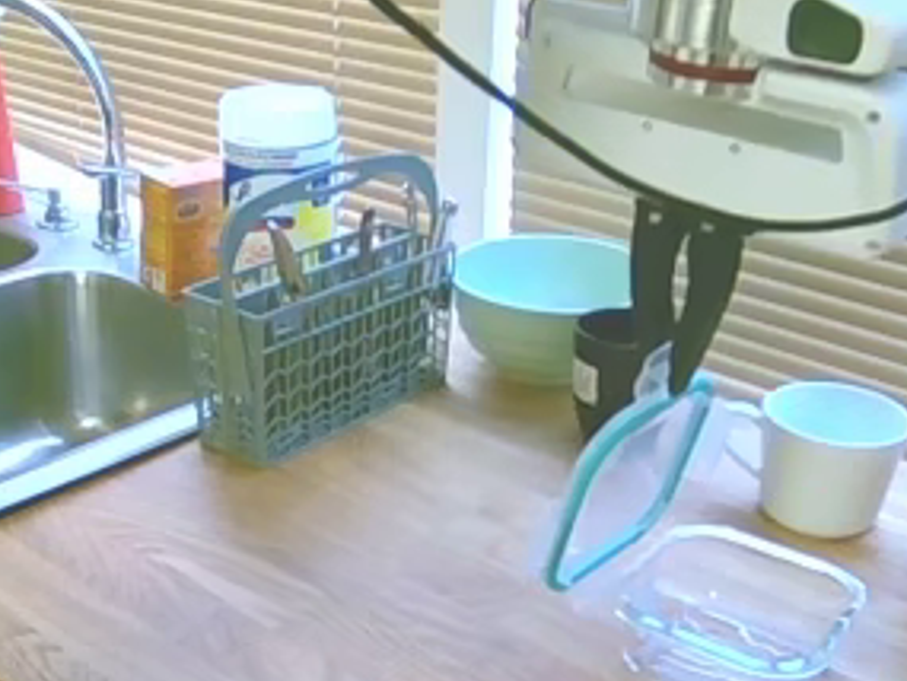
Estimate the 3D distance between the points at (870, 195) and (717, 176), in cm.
7.1
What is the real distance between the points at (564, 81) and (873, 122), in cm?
15.4
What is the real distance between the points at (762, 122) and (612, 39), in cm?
8.2
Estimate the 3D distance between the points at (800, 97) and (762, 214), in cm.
5.4
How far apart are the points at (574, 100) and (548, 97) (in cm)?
1.5
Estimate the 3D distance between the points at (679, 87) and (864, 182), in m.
0.096
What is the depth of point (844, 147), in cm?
51.8
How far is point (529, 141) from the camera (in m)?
0.624
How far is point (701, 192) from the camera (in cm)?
57.0
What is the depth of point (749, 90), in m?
0.536
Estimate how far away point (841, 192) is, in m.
0.525
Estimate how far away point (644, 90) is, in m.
0.573
